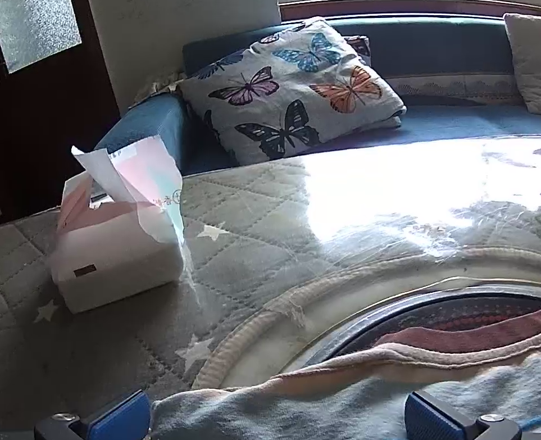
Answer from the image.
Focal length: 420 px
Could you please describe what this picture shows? The picture shows a pack of tissues on a table with a quilted, star-patterned cover under a shiny clear layer, with bunched fabric and parts of a gripper in the foreground and a blue sofa bearing a butterfly-print cushion behind.
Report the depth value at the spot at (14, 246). Approximately 0.38 m
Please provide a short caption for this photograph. A covered table stands before a blue sofa with a patterned cushion.
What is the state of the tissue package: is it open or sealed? It is open.
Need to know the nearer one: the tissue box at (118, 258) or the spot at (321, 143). The tissue box at (118, 258)
